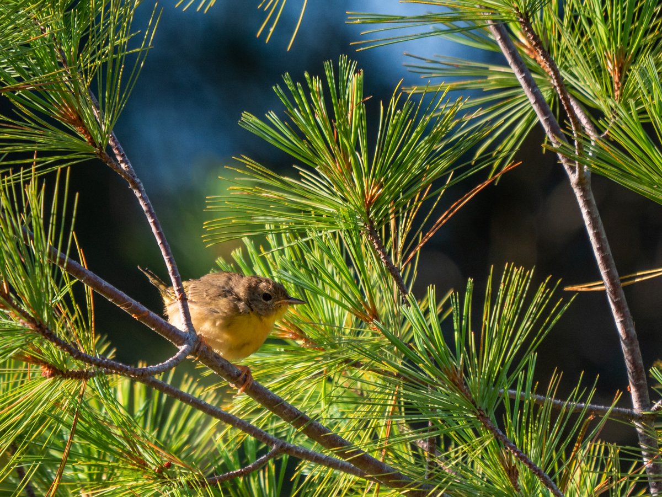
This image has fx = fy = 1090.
> What's the distance from my viewpoint to the bird?
a. 38.2 centimetres
b. 12.4 centimetres
c. 21.8 centimetres
d. 67.0 centimetres
d
